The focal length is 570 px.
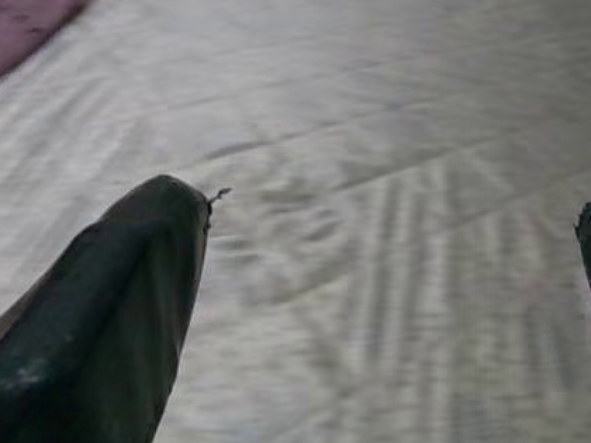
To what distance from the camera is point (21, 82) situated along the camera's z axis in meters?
0.662

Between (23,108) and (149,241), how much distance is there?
2.059 feet

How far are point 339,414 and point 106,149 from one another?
1.164 feet

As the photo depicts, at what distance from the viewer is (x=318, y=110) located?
0.694 m

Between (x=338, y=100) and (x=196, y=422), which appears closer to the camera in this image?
(x=196, y=422)

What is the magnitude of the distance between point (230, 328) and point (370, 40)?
540 mm

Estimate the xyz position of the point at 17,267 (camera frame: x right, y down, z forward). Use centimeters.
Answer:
(-22.3, 3.7, 48.8)

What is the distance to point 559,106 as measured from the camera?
30.68 inches

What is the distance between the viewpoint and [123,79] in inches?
27.20

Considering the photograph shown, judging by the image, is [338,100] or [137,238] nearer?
[137,238]

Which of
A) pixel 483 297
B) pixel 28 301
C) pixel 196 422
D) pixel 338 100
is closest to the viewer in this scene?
pixel 28 301

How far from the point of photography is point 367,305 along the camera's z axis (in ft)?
1.637

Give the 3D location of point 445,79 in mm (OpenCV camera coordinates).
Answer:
(212, -201, 786)

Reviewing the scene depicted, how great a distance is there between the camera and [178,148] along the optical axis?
615 mm

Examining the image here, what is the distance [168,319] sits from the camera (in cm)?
8.5

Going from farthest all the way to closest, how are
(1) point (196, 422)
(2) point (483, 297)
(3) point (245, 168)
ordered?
(3) point (245, 168) → (2) point (483, 297) → (1) point (196, 422)

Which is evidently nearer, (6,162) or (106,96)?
(6,162)

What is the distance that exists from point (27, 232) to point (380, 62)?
1.662 feet

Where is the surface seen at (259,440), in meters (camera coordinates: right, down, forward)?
(-0.024, 0.151, 0.410)

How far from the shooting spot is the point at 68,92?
2.166 ft

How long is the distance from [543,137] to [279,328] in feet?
1.508

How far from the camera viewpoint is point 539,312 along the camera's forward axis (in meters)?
0.513

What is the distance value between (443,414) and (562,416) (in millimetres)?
97
